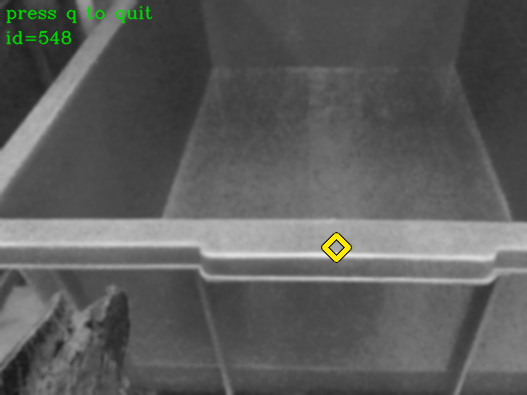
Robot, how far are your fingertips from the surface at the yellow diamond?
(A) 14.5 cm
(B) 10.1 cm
B
